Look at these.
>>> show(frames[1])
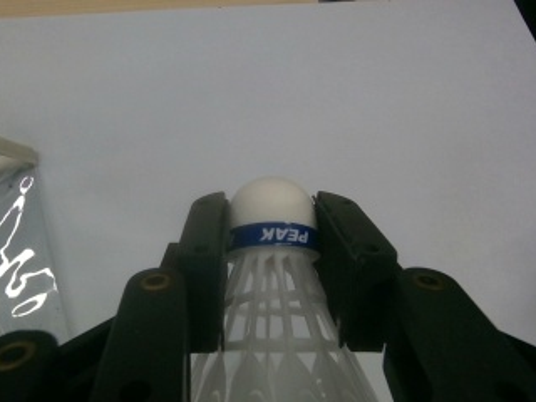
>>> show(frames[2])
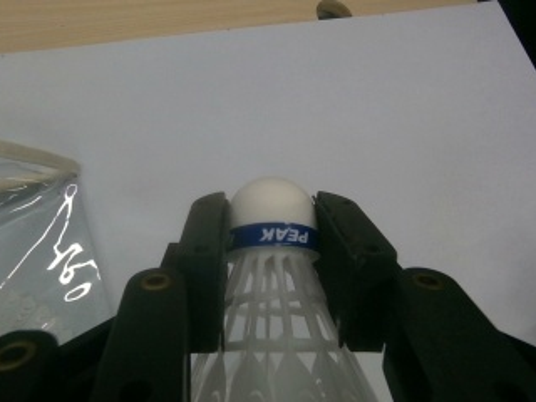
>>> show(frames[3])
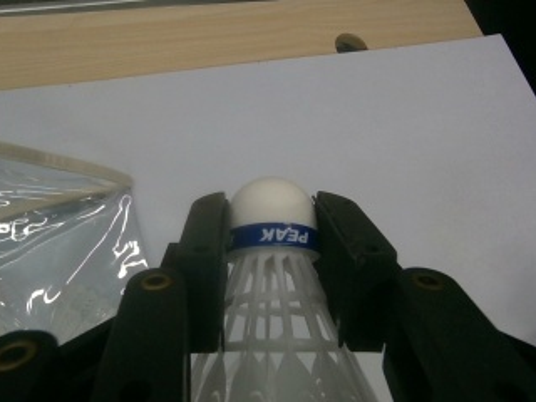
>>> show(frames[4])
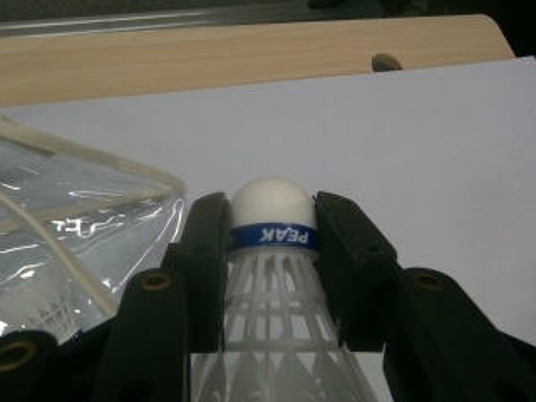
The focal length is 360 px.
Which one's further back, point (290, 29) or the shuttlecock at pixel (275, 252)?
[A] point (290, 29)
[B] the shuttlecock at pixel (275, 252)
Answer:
[A]
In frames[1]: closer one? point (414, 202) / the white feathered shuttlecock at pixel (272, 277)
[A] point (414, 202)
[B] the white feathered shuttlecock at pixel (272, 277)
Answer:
[B]
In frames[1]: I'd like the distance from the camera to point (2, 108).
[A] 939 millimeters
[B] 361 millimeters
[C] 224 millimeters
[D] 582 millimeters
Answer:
[C]
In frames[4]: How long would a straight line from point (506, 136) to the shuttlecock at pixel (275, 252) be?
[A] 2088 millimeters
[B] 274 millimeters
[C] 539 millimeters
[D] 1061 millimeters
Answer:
[C]
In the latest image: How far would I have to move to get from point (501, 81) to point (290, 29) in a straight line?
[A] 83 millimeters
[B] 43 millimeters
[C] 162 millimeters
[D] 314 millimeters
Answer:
[D]
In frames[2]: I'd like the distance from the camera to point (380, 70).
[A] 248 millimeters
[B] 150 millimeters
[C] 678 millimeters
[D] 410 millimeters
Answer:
[D]
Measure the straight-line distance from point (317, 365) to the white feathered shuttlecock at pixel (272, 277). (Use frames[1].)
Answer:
22 millimeters
